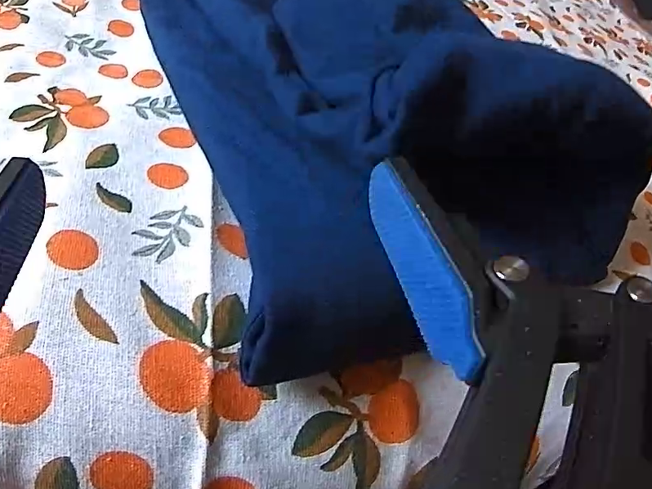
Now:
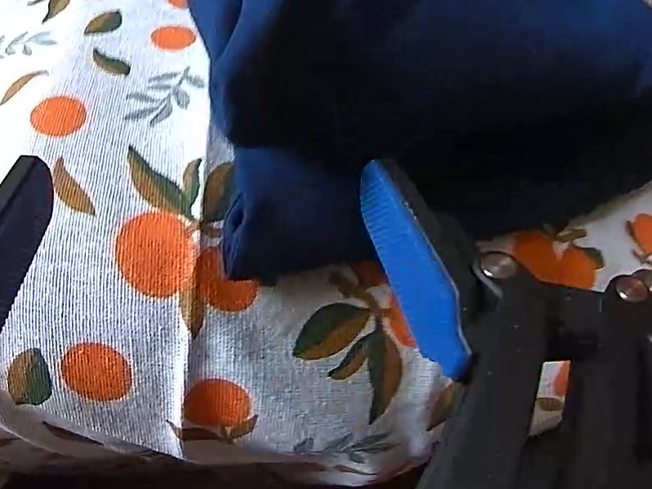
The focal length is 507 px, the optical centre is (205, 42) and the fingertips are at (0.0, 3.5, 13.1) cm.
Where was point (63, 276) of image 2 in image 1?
[92, 396]
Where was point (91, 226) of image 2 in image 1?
[115, 352]
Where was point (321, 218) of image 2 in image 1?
[321, 326]
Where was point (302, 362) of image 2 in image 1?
[299, 459]
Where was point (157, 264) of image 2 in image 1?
[176, 385]
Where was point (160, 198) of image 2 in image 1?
[174, 328]
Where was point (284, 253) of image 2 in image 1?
[293, 360]
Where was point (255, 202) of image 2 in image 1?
[272, 314]
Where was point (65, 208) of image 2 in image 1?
[90, 336]
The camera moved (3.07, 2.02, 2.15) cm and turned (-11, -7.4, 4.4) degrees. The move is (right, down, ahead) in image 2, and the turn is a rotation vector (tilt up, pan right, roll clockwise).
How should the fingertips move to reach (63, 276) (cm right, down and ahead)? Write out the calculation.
Match in image 1: (92, 396)
Lens distortion: noticeable, but triangulation still works here
Without the rotation = (92, 396) rotated by (11, 7.4, -4.4) degrees = (188, 267)
Parallax in x = 188 - 63 = 125 px
Pixels from centre = 188 - 205 = -17 px
Depth = (focal length × move right - pixels from centre × move ahead) / parallax = (507 × 3.07 - (-17) × 2.15) / 125 = (1556.49 - (-36.55)) / 125 = 1593.04 / 125 = 12.7 cm
Right of the camera ≈ -4.0 cm
Down from the camera ≈ 6.5 cm
From the fingertips = (right, down, depth) - fingertips = (-4.0, 6.5, 12.7) - (0.0, 3.5, 13.1) = (-4.0, 3.0, -0.4) cm
Between the fingers? no
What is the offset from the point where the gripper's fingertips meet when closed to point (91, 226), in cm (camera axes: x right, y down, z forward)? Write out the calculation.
Match in image 1: (115, 352)
Lens distortion: noticeable, but triangulation still works here
Without the rotation = (115, 352) rotated by (11, 7.4, -4.4) degrees = (205, 231)
Parallax in x = 205 - 91 = 114 px
Pixels from centre = 205 - 205 = 0 px
Depth = (focal length × move right - pixels from centre × move ahead) / parallax = (507 × 3.07 - 0 × 2.15) / 114 = (1556.49 - 0) / 114 = 1556.49 / 114 = 13.7 cm
Right of the camera ≈ -3.3 cm
Down from the camera ≈ 5.3 cm
From the fingertips = (right, down, depth) - fingertips = (-3.3, 5.3, 13.7) - (0.0, 3.5, 13.1) = (-3.3, 1.8, 0.6) cm
Between the fingers? no
